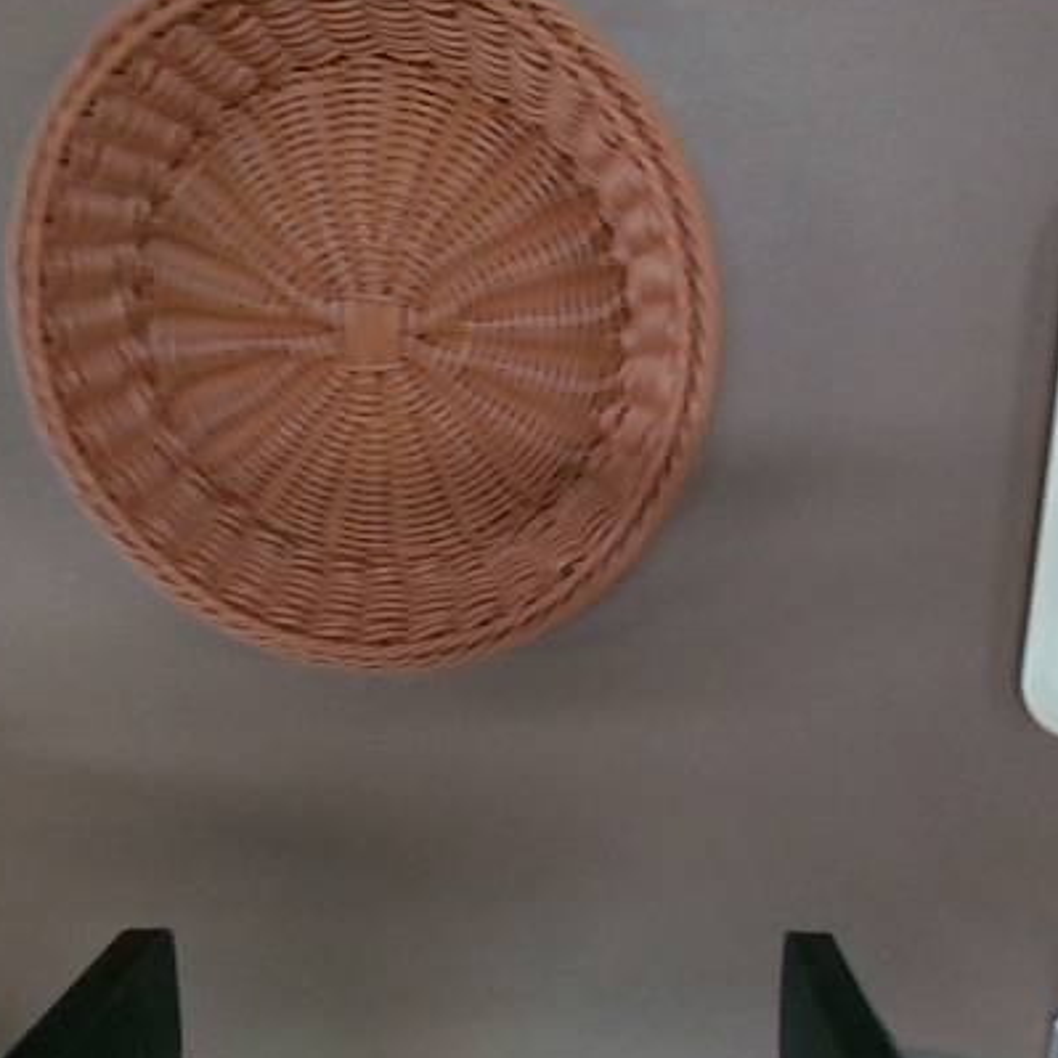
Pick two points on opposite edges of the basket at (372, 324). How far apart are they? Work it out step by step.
True span ≈ 28.9 cm
Edge pixels: (14, 319), (717, 319)
Span in pixels = 717 − 14 = 703 px
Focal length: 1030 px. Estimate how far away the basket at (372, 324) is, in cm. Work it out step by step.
Distance from the camera = focal length × true span / span in pixels = 1030 × 28.9 / 703 = 42.3 cm
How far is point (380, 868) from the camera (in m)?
0.569
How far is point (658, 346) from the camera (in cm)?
43.4
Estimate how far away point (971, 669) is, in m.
0.514
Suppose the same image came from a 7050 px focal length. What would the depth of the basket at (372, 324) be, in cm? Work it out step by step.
Distance from the camera = focal length × true span / span in pixels = 7050 × 28.9 / 703 = 289.8 cm
